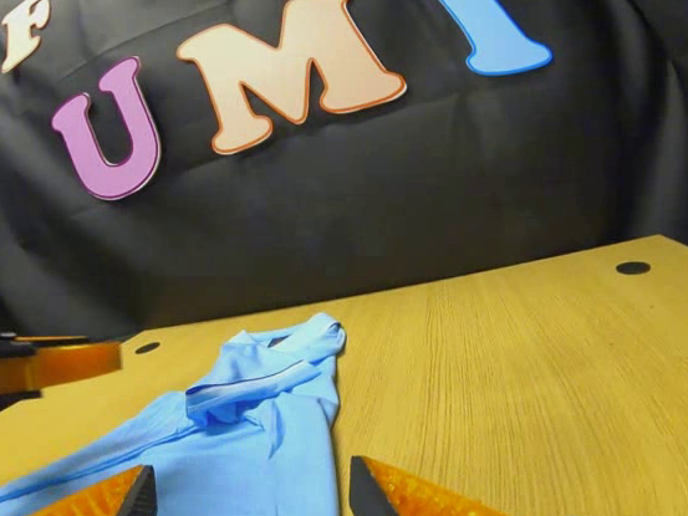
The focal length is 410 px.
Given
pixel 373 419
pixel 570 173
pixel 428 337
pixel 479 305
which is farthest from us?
pixel 570 173

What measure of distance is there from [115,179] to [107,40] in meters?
0.392

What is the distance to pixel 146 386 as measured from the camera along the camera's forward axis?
490mm

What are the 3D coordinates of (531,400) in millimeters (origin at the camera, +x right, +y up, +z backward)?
(167, -127, -293)

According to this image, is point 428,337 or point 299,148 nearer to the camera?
point 428,337

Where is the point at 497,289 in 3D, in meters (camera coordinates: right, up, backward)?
(0.236, -0.047, -0.579)

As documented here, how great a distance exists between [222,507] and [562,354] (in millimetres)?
345

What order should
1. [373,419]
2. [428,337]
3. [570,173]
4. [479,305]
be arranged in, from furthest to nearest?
[570,173] > [479,305] > [428,337] > [373,419]

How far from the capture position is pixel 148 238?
746 mm

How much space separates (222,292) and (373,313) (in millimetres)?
333

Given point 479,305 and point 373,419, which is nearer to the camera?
point 373,419

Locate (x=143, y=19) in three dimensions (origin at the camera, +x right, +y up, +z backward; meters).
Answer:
(-0.383, 0.616, -0.649)

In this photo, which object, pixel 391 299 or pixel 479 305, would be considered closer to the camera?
pixel 479 305

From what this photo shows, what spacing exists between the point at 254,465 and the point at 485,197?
0.579m

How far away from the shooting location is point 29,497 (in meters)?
0.225

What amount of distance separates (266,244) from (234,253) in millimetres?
69

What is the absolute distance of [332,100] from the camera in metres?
0.649

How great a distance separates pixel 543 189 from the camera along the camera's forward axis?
0.634m

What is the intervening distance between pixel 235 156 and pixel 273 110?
0.118 m

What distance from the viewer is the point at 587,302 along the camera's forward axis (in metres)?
0.443

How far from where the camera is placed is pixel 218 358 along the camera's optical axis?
548 mm

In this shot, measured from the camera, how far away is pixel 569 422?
9.87 inches

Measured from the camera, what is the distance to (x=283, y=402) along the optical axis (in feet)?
1.159
